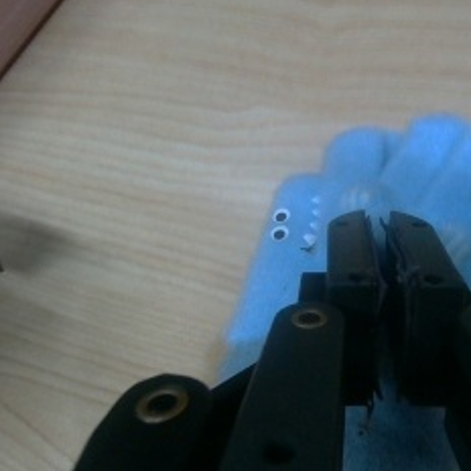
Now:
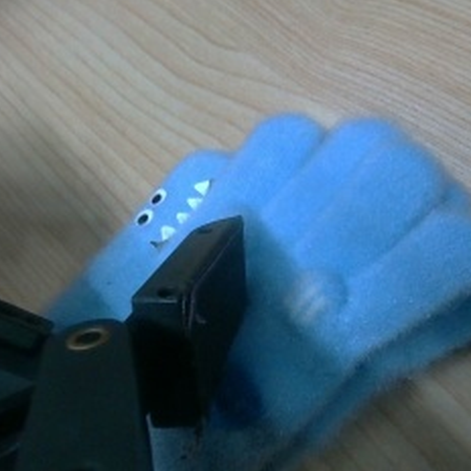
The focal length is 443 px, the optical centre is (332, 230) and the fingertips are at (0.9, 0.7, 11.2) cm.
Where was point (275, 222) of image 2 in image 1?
[394, 204]
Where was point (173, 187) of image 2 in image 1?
[293, 205]
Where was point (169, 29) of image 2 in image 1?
[176, 114]
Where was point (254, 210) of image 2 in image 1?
[374, 199]
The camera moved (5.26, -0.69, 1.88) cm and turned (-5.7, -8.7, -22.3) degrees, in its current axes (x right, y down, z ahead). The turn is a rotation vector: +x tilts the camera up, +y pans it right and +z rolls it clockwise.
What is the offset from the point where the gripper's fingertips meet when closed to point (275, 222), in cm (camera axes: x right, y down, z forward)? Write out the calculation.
In image 1: (394, 204)
Lens distortion: small
Without the rotation = (394, 204) rotated by (5.7, 8.7, 22.3) degrees = (478, 199)
Parallax in x = 478 − 275 = 203 px
Pixels from centre = 478 − 332 = 146 px
Depth = (focal length × move right − pixels from centre × move ahead) ÷ parallax = (443 × 5.26 − 146 × 1.88) ÷ 203 = (2330.18 − 274.48) ÷ 203 = 2055.7 ÷ 203 = 10.1 cm
Right of the camera = (x − centre x) × depth ÷ focal length = (275 − 332) × 10.1 ÷ 443 = -1.3 cm
Down from the camera = (y − centre y) × depth ÷ focal length = (222 − 230) × 10.1 ÷ 443 = -0.2 cm
From the fingertips = (right, down, depth) − fingertips = (-1.3, -0.2, 10.1) − (0.9, 0.7, 11.2) = (-2.2, -0.9, -1.1) cm
Between the fingers? maybe
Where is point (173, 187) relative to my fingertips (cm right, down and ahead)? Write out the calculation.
In image 1: (293, 205)
Lens distortion: small
Without the rotation = (293, 205) rotated by (5.7, 8.7, 22.3) degrees = (380, 161)
Parallax in x = 380 − 173 = 207 px
Pixels from centre = 380 − 332 = 48 px
Depth = (focal length × move right − pixels from centre × move ahead) ÷ parallax = (443 × 5.26 − 48 × 1.88) ÷ 207 = (2330.18 − 90.24) ÷ 207 = 2239.94 ÷ 207 = 10.8 cm
Right of the camera = (x − centre x) × depth ÷ focal length = (173 − 332) × 10.8 ÷ 443 = -3.9 cm
Down from the camera = (y − centre y) × depth ÷ focal length = (187 − 230) × 10.8 ÷ 443 = -1.0 cm
From the fingertips = (right, down, depth) − fingertips = (-3.9, -1.0, 10.8) − (0.9, 0.7, 11.2) = (-4.8, -1.7, -0.4) cm
Between the fingers? maybe
